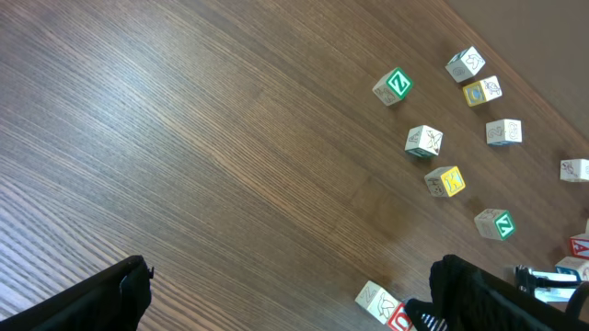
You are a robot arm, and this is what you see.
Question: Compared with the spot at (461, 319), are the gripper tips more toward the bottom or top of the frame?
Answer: The gripper tips are nearer the top of the frame than the spot at (461, 319).

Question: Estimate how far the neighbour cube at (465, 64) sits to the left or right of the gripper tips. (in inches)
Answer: Maybe 8.9 inches right.

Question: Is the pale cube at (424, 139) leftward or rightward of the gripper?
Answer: I'm going with right.

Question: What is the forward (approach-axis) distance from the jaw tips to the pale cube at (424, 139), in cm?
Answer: About 27.0 centimetres, forward only.

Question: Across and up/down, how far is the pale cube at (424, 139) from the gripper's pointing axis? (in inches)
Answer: Move the gripper 6.2 inches right and 2.3 inches down.

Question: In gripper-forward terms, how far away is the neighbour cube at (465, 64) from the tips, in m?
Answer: I'd say 0.341 metres.

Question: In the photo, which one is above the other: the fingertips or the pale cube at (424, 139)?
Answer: The pale cube at (424, 139) appears above the fingertips in the photo.

